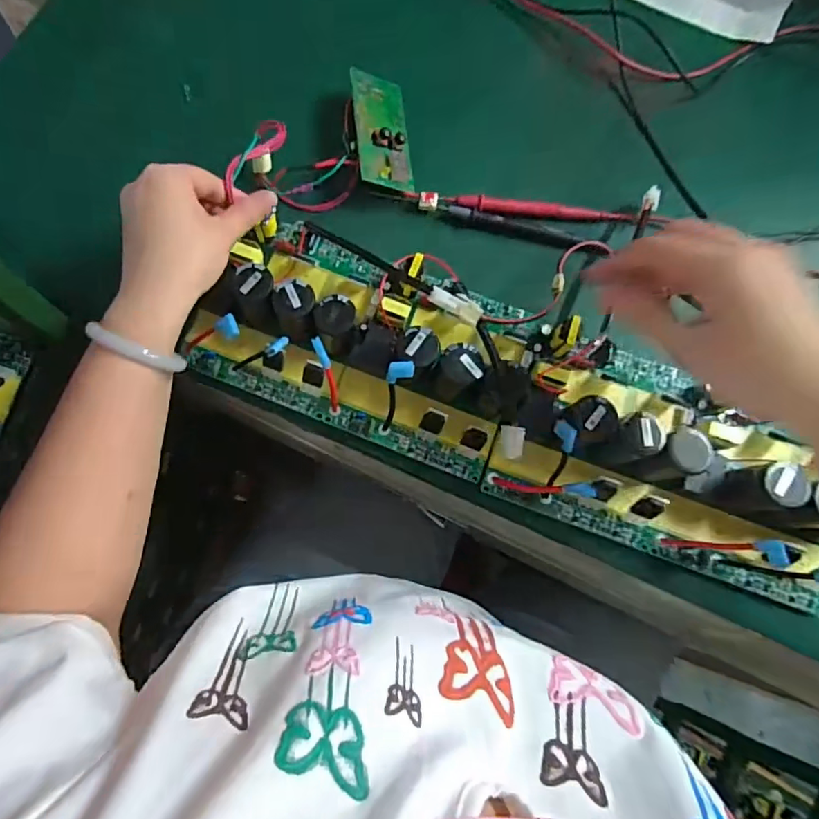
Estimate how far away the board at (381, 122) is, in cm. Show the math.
Edges: (373, 75), (388, 189)
Actual size ≈ 9.4 cm
Size in the image = √((388 - 373)² + (189 - 75)²) = 115 px
Focal length ≈ 550 px
Depth = focal length · actual size / size in the image = 550 · 9.4 / 115 = 45.0 cm
